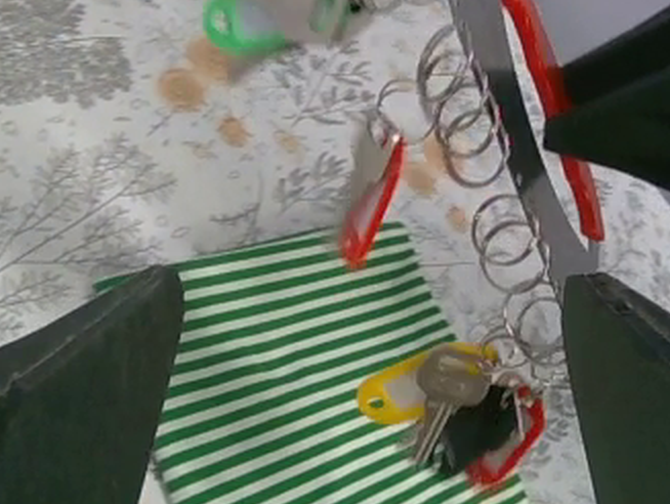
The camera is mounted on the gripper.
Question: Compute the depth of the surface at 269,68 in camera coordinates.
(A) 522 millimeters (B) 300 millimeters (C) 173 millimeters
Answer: (A)

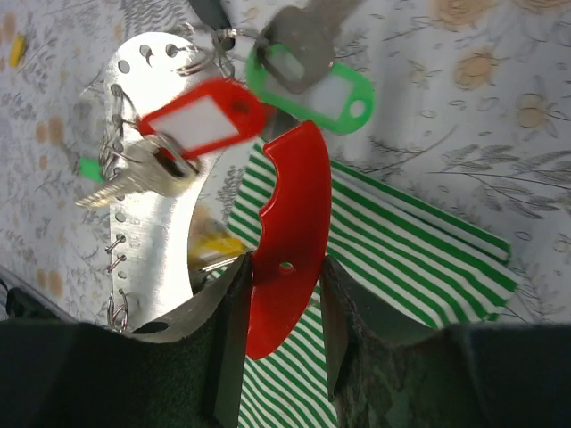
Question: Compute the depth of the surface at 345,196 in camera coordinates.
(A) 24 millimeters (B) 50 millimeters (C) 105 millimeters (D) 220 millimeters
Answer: (D)

